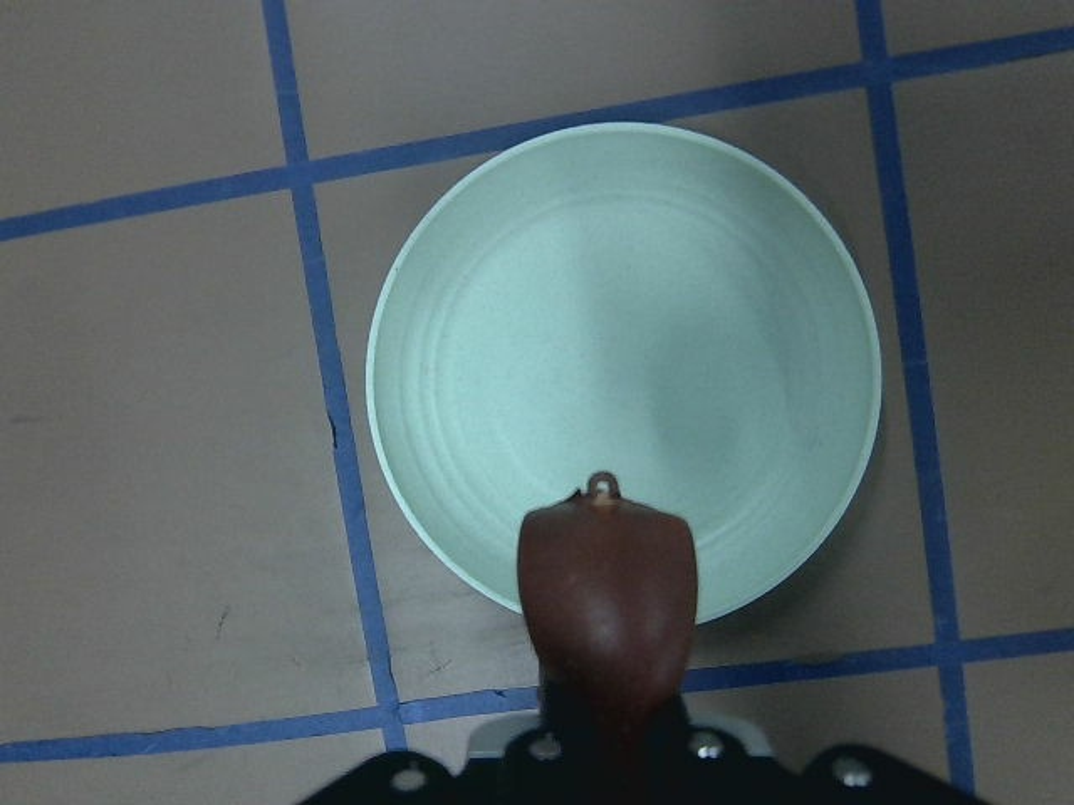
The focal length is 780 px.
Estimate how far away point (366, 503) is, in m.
0.342
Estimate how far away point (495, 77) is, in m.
0.324
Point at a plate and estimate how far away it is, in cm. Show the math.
Pixel: (625, 301)
Edges: (369, 353), (879, 385)
Span in the image = √((879 - 369)² + (385 - 353)²) = 511 px
True span ≈ 19.9 cm
Depth = focal length · true span / span in the image = 780 · 19.9 / 511 = 30.4 cm
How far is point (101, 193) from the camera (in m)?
0.343
